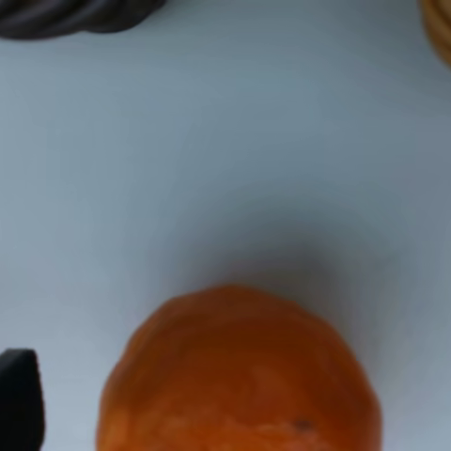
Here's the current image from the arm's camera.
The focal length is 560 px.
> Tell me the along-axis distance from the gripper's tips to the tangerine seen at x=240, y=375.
That'd be 0.7 cm.
